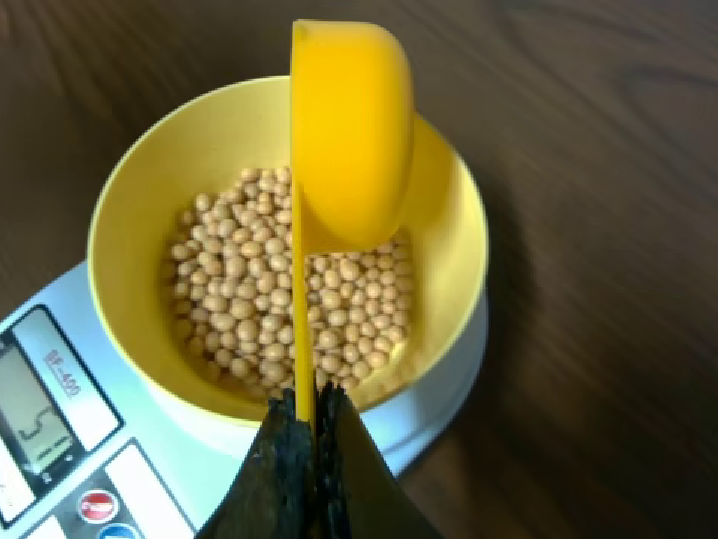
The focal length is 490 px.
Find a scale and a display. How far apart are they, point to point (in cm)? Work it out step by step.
Scale: at (89, 458), depth ≈ 17.9 cm
Display: at (20, 397), depth ≈ 19.2 cm
Difference in the image plane ≈ 3.8 cm
Depth difference = 19.2 − 17.9 = 1.3 cm
Distance = √(difference in the image plane² + depth difference²) = √(3.8² + 1.3²) = 4.0 cm
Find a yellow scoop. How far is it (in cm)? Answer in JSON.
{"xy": [352, 89], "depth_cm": 10.9}
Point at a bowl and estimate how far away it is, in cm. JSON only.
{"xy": [222, 135], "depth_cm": 18.0}
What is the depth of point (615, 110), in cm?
26.6
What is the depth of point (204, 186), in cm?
18.8
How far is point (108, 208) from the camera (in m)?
0.16
